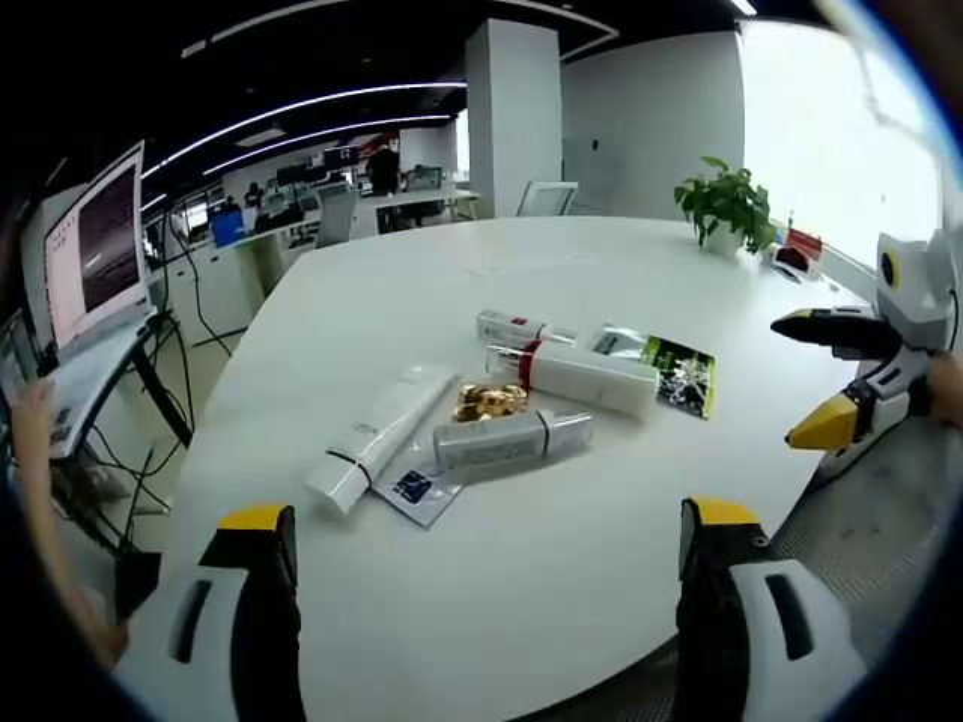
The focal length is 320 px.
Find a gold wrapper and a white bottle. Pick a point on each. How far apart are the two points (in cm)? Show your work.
Gold wrapper: pixel (489, 402), depth ≈ 29.2 cm
White bottle: pixel (572, 378), depth ≈ 28.0 cm
Difference in the image plane ≈ 7.8 cm
Depth difference = 29.2 - 28.0 = 1.2 cm
Total distance = √(difference in the image plane² + depth difference²) = √(7.8² + 1.2²) = 7.9 cm
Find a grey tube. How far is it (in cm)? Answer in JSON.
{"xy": [509, 439], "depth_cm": 22.0}
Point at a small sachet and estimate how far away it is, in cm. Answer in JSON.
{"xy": [416, 491], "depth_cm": 21.4}
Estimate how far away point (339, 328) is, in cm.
43.3
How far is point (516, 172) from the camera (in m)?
2.551
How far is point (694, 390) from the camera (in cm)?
28.7
